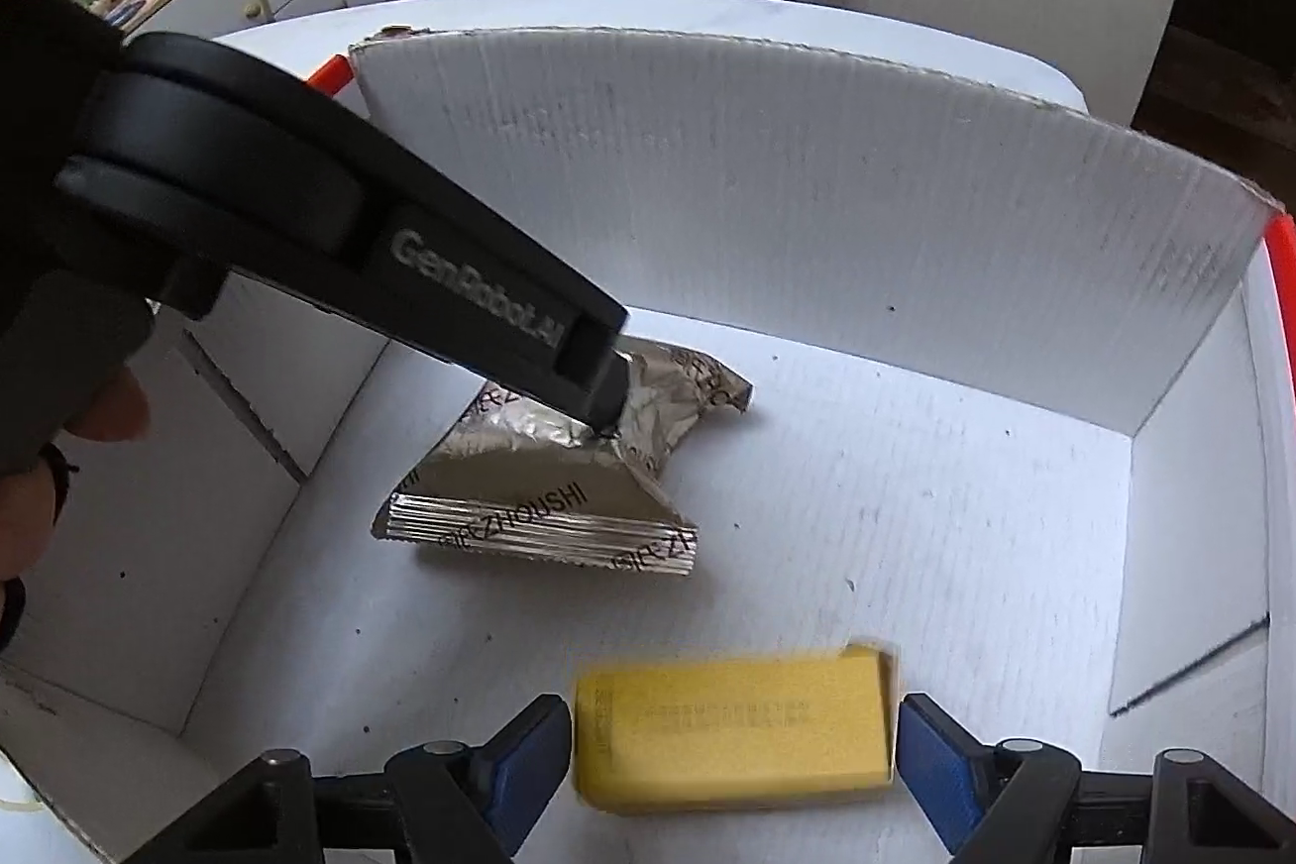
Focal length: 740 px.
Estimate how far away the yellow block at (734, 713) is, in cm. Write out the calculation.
Actual size: about 3.4 cm
Opposite edges: (730, 657), (743, 809)
Apparent size = sqrt((743 - 730)^2 + (809 - 657)^2) = 153 px
Distance from the camera = focal length * actual size / apparent size = 740 * 3.4 / 153 = 16.4 cm
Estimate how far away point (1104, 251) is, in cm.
17.1
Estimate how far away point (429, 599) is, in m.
0.206
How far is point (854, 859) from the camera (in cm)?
17.5
